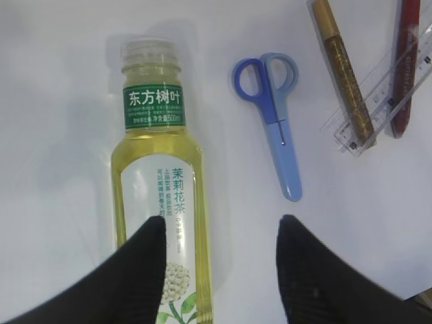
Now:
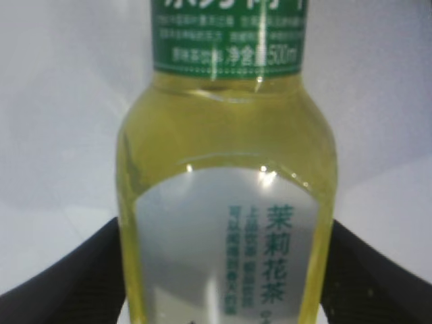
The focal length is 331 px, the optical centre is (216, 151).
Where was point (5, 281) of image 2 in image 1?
[11, 272]
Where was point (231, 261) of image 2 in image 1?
[160, 193]
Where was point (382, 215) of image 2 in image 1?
[244, 213]
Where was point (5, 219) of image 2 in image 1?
[23, 224]
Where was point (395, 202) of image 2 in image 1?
[249, 205]
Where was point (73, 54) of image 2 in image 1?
[84, 128]
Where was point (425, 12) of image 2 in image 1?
[245, 113]
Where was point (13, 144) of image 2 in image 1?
[40, 175]
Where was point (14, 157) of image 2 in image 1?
[39, 183]
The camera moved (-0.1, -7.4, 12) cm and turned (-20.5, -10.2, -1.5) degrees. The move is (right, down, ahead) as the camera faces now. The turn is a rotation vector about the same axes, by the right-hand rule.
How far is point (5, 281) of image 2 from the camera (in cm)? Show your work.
Same point in image 1: (11, 272)
Lens distortion: small
With the camera's turn undone = (11, 272) rotated by (20.5, 10.2, 1.5) degrees = (93, 140)
Disparity in y = 140 - 281 = -141 px
Pixels from centre = 140 - 151 = -11 px
Depth = (focal length * move down - pixels from centre * move ahead) / disparity = (331 * (-7.4) - (-11) * 12) / (-141) = (-2449.4 - (-132)) / (-141) = -2317.4 / (-141) = 16.4 cm
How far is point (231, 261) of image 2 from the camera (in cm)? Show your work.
Same point in image 1: (160, 193)
Lens distortion: small
With the camera's turn undone = (160, 193) rotated by (20.5, 10.2, 1.5) degrees = (220, 72)
Disparity in y = 72 - 261 = -189 px
Pixels from centre = 72 - 151 = -79 px
Depth = (focal length * move down - pixels from centre * move ahead) / disparity = (331 * (-7.4) - (-79) * 12) / (-189) = (-2449.4 - (-948)) / (-189) = -1501.4 / (-189) = 7.9 cm
